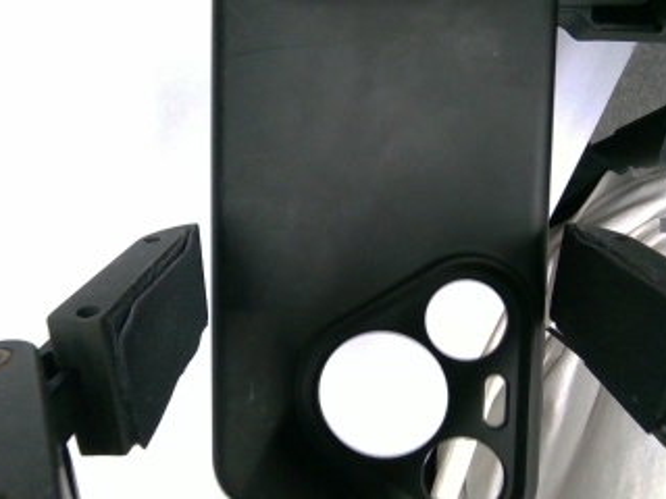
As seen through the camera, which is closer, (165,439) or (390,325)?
(390,325)

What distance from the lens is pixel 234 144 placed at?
102 mm

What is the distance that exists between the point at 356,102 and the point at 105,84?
0.128 m

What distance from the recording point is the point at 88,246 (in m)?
0.182

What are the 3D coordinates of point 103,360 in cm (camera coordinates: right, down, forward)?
(-3.3, 1.6, 6.6)

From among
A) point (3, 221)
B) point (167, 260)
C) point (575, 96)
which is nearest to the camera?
point (167, 260)

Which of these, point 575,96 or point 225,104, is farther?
point 575,96

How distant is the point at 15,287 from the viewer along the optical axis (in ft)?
0.581

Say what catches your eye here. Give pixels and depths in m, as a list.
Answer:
- case (379, 186): 0.100 m

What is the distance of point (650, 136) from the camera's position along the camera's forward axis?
398mm

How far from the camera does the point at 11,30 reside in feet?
0.561

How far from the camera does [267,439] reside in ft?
0.347

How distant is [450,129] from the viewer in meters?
0.098

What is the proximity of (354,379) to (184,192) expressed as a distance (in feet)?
0.368

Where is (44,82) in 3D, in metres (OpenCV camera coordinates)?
(-0.109, -0.063, 0.175)

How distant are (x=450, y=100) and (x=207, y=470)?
18.2 centimetres

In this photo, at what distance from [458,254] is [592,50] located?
0.196m

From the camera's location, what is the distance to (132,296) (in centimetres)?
7.2
